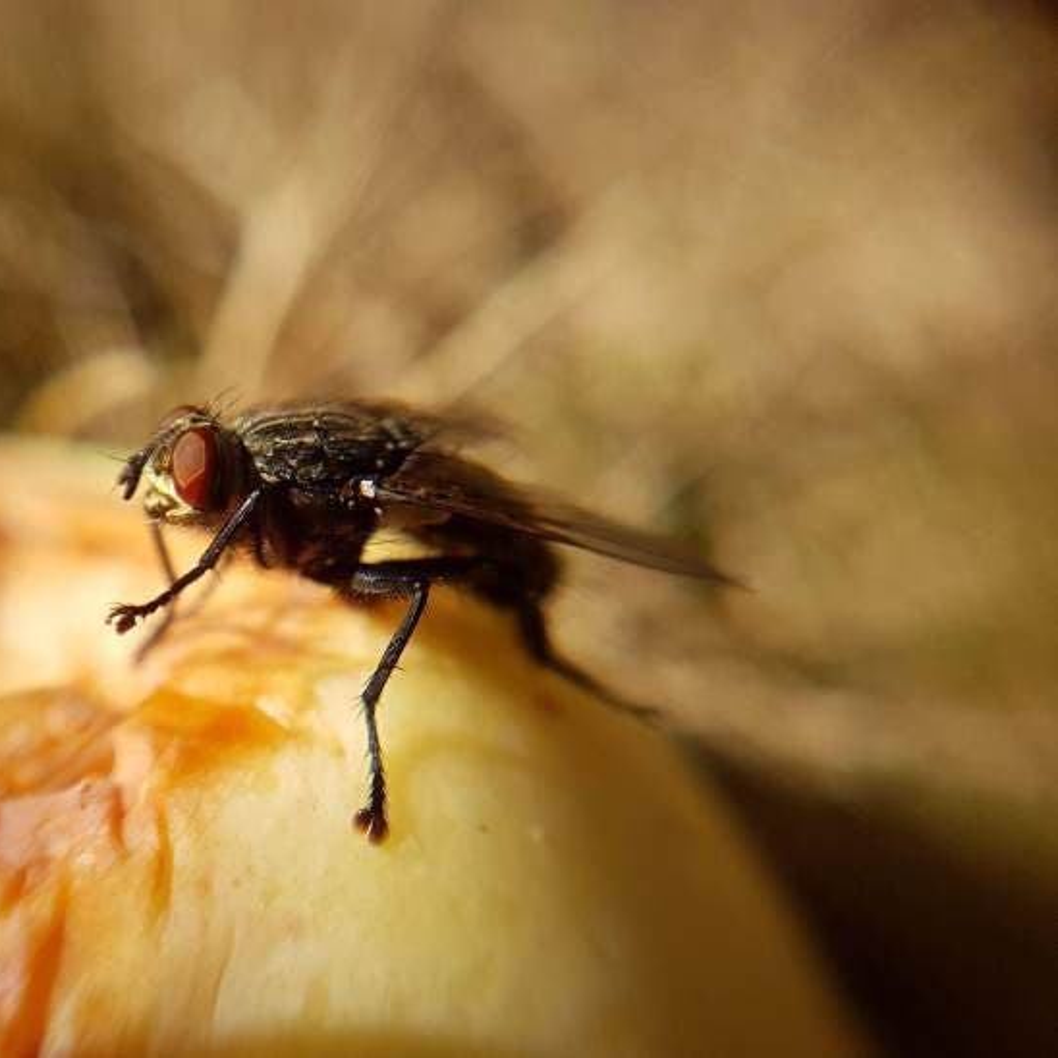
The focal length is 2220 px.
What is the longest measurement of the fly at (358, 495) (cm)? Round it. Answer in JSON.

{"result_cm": 1}

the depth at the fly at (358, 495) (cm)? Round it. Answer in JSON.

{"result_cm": 4}

